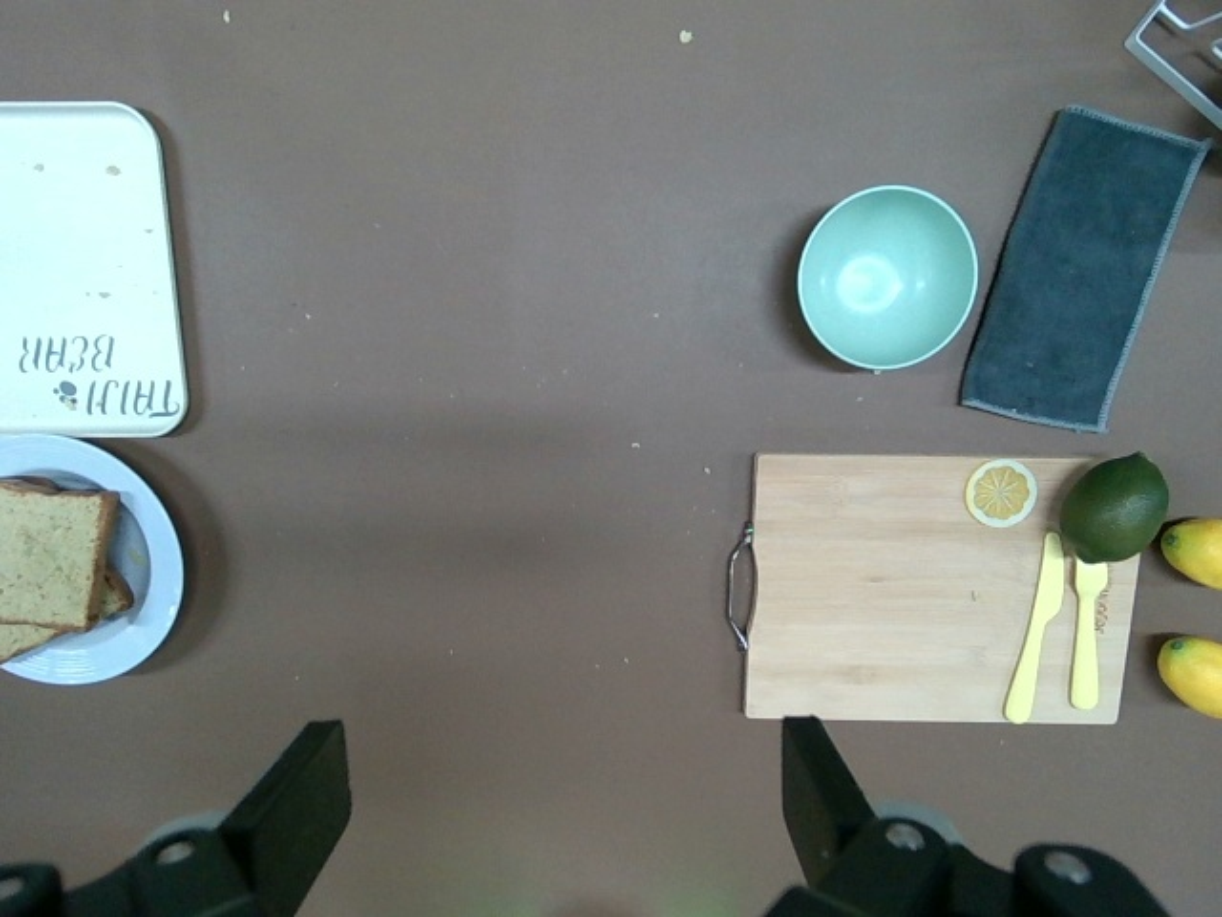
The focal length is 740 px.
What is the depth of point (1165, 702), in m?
0.65
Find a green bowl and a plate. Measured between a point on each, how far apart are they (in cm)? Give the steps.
Green bowl: at (888, 268), depth ≈ 58.2 cm
Plate: at (146, 553), depth ≈ 63.0 cm
Offset in the image plane ≈ 66.1 cm
Depth offset = 63.0 - 58.2 = 4.8 cm
Total distance = √(offset in the image plane² + depth offset²) = √(66.1² + 4.8²) = 66.3 cm
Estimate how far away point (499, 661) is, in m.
0.66
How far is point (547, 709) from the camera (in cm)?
66.6
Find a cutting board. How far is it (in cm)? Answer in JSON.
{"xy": [892, 602], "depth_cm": 62.9}
